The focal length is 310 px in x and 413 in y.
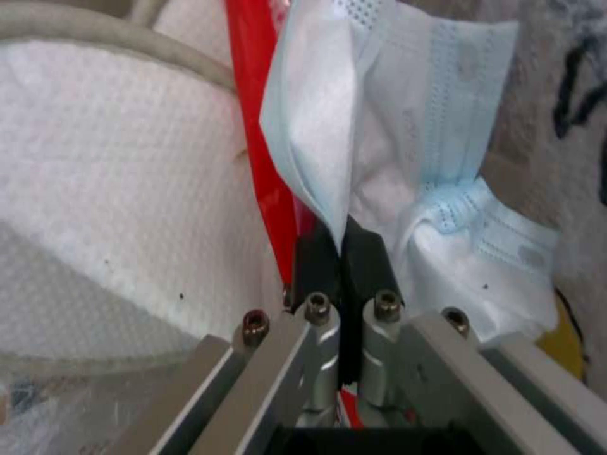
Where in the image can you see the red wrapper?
(251, 119)

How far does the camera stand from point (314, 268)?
4.34 inches

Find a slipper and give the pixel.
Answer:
[113,176]

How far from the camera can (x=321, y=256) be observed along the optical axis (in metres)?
0.115
